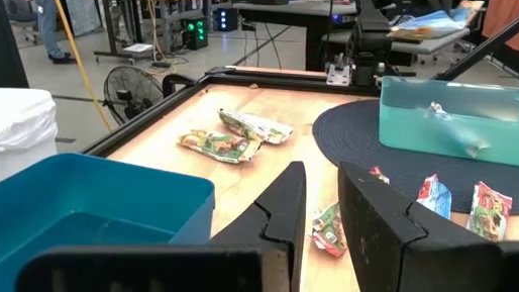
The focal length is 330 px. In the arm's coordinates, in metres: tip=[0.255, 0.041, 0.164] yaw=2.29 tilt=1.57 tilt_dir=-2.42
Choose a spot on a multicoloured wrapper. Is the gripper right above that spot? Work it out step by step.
Multicoloured wrapper: pixel (228, 149)
Where the gripper would land: below the image
Gap right in the image ≈ -0.092 m
Gap up in the image ≈ 0.324 m
Image right, in the arm's axes = (cos(yaw), sin(yaw)) = (cos(2.29), sin(2.29)) = (-0.659, 0.752)
Image up, in the arm's axes = (-sin(yaw), cos(yaw)) = (-0.752, -0.659)
Move = gap right × image right + gap up × image up = -0.092 × (-0.659, 0.752) + 0.324 × (-0.752, -0.659) = (-0.183, -0.283) m
New position = tip + move = (0.255, 0.041) + (-0.183, -0.283) = (0.072, -0.242) m
Length of the move = √((-0.183)² + (-0.283)²) = 0.337 m
Lined up (within 0.02 m)? 0.337 ≥ 0.02, so no
